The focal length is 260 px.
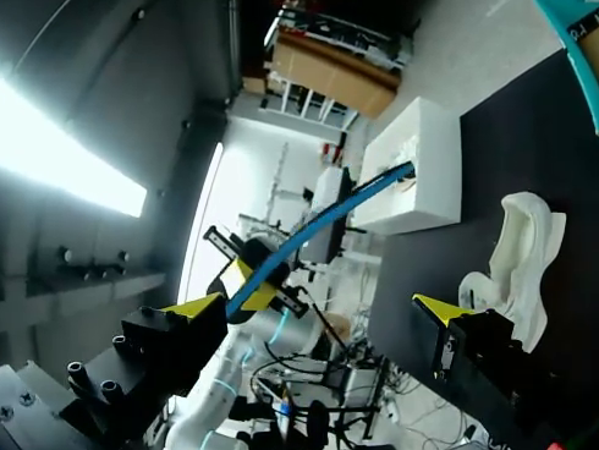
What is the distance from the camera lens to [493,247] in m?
0.404

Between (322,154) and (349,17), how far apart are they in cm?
276.3

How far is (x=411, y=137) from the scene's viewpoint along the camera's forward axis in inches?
26.53

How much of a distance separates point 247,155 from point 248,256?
496.0 cm

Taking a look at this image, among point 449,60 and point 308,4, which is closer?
point 449,60

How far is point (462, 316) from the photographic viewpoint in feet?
0.246

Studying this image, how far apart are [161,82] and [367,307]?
13.662ft

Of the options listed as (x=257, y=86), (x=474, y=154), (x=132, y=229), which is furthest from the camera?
(x=257, y=86)

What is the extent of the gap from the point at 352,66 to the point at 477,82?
194.3 cm

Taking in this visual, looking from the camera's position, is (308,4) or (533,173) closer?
(533,173)

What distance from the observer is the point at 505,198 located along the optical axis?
282 mm

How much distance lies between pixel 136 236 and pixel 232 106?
322.3 centimetres

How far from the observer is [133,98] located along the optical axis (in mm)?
2632

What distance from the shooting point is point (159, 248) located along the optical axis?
14.953ft

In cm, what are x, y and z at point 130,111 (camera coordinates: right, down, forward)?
(-230.6, -144.5, 268.4)

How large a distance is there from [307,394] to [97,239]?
10.481 ft

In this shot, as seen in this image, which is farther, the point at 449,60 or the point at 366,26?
the point at 366,26

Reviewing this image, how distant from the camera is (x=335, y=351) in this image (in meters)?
2.355

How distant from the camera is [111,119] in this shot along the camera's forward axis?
7.779 feet

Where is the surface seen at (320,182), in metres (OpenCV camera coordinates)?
(0.165, -0.330, 2.005)

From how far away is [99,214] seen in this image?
2660 millimetres

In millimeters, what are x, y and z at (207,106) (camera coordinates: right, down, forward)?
(-2001, -2450, 4845)

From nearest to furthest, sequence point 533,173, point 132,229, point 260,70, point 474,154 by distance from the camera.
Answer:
point 533,173, point 474,154, point 132,229, point 260,70
